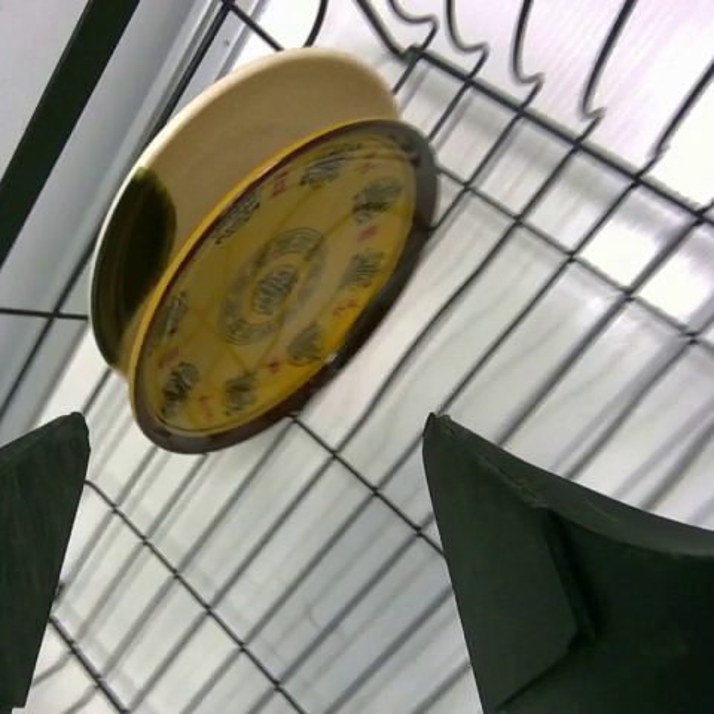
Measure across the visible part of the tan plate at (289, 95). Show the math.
Real size ≈ 11.5 cm
Edges: (89, 302), (350, 55)
Size in pixels = √((350 - 89)² + (302 - 55)²) = 359 px
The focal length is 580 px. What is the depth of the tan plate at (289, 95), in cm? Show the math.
Distance from the camera = focal length × real size / size in pixels = 580 × 11.5 / 359 = 18.6 cm
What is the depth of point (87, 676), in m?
0.380
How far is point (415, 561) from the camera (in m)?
0.283
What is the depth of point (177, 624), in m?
0.347
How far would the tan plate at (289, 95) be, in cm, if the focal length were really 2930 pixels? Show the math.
Distance from the camera = focal length × real size / size in pixels = 2930 × 11.5 / 359 = 93.9 cm
